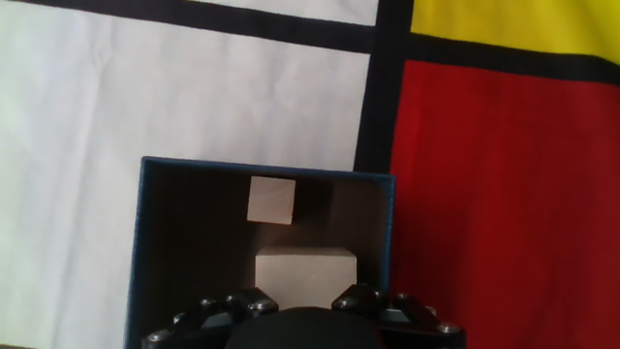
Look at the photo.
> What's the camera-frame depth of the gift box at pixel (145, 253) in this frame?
25.6 centimetres
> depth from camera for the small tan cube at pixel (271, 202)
28.9 centimetres
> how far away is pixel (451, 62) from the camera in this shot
33.2 centimetres
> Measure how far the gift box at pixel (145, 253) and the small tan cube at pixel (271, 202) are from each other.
8.2 centimetres
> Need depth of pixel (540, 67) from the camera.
33.4 centimetres
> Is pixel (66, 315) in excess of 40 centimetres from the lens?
No
